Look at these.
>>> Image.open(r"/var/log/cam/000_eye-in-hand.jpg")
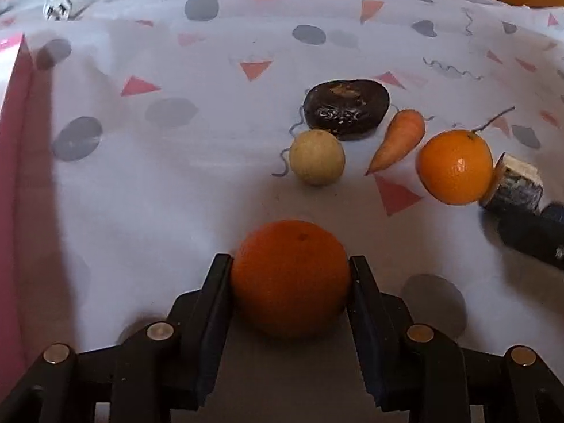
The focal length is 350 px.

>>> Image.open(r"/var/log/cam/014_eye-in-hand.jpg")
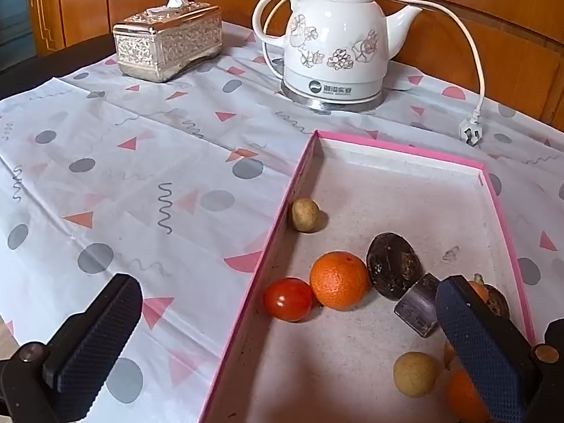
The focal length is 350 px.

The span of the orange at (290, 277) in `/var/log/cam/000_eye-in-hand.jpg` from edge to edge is 3.5 cm.
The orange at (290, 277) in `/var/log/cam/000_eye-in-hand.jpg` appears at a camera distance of 9.6 cm.
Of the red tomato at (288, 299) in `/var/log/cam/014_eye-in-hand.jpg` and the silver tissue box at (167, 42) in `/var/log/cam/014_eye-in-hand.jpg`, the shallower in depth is the red tomato.
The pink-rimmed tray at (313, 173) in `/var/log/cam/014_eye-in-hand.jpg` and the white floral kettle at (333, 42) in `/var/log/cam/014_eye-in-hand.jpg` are 17.9 cm apart.
